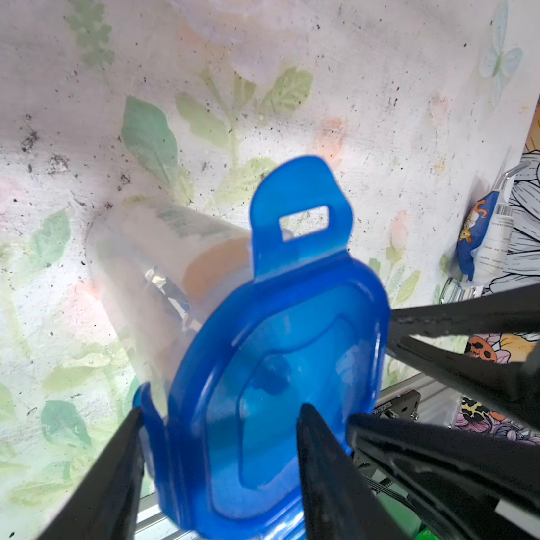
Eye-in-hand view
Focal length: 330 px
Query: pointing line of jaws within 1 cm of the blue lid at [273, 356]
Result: No.
